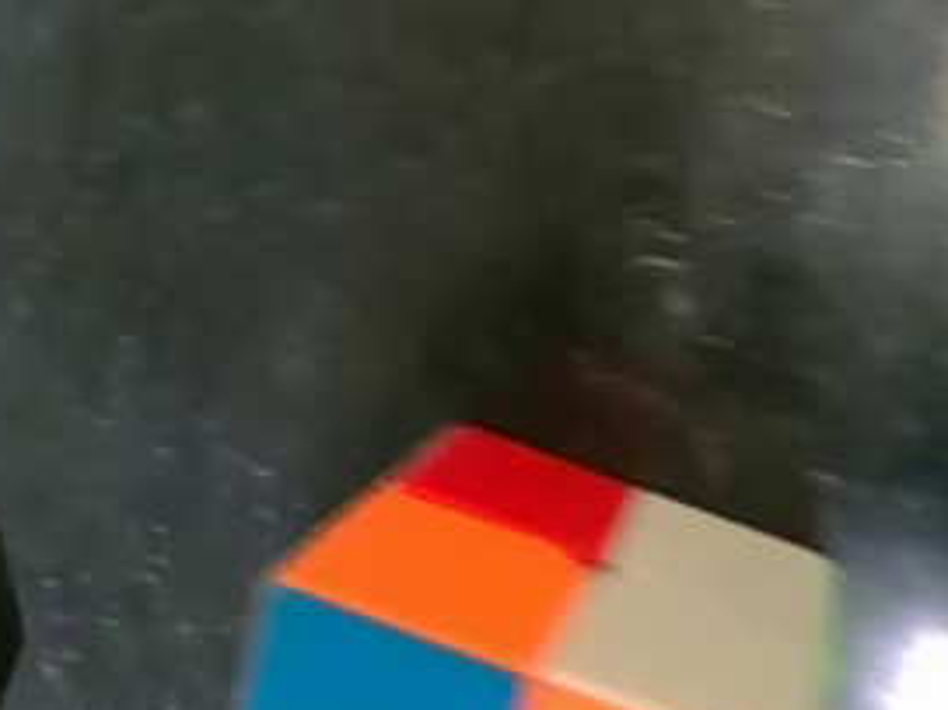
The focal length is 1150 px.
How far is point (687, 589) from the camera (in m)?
0.123
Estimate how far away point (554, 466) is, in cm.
14.6
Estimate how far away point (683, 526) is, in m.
0.138
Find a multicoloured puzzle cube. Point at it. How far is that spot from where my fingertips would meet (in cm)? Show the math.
Where the fingertips would meet: at (565, 598), depth ≈ 9.7 cm
Multicoloured puzzle cube: at (547, 641), depth ≈ 10.6 cm
Forward = object depth - fingertip depth = 10.6 - 9.7 = 0.9 cm
Right of the fingertips ≈ -0.2 cm
Down from the fingertips ≈ 0.7 cm
Straight-line distance = √(forward² + right² + down²) = √(0.9² + (-0.2)² + 0.7²) = 1.2 cm
